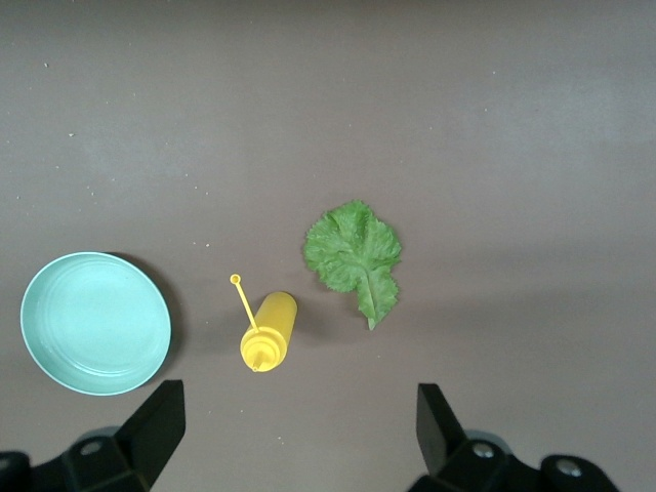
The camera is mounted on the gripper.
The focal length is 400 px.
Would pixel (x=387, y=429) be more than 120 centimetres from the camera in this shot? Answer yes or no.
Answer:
no
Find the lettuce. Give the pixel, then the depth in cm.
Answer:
(x=354, y=246), 52.1 centimetres
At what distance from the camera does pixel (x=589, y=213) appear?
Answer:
52.2 centimetres
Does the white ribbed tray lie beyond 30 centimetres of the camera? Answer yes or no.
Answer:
not found
